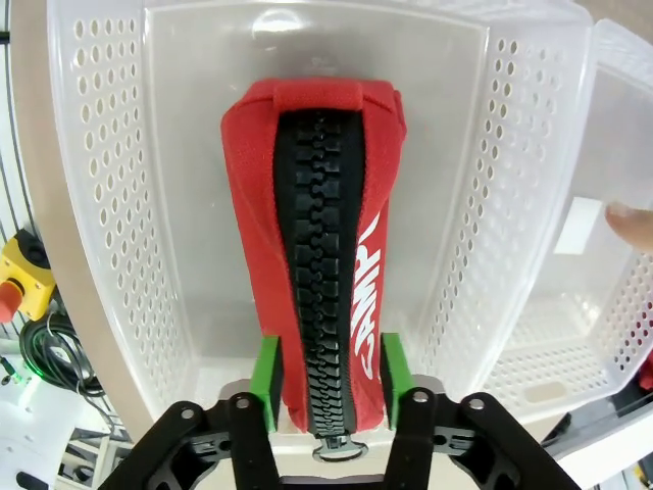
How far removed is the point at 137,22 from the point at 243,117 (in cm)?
9.9

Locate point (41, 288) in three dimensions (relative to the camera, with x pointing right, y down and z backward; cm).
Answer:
(-32.1, 4.3, -32.5)

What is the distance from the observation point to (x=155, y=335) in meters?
0.210

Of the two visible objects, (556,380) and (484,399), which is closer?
(484,399)

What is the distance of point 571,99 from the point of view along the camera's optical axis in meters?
0.125

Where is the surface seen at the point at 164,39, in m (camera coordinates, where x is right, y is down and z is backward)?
(-0.085, -0.110, -0.159)

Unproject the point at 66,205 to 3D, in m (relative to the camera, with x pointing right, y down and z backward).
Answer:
(-0.172, -0.029, -0.201)

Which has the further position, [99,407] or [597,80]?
[99,407]

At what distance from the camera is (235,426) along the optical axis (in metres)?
0.089

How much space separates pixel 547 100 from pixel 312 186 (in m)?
0.119

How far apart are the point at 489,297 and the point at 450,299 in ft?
0.151

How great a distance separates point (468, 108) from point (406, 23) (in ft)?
0.201

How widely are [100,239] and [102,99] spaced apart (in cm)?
6.3

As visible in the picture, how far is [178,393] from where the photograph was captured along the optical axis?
0.806 feet

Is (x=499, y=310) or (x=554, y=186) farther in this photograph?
(x=499, y=310)

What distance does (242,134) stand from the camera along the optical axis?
119mm

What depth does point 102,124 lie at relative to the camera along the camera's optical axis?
13.7cm

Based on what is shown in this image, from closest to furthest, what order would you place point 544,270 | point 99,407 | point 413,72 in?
point 413,72
point 544,270
point 99,407

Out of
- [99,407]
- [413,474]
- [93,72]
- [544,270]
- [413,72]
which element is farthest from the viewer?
[99,407]

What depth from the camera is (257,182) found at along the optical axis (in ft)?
0.383

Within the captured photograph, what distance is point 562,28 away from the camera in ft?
0.375

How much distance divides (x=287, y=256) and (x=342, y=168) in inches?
1.34

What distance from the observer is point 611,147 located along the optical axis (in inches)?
8.29
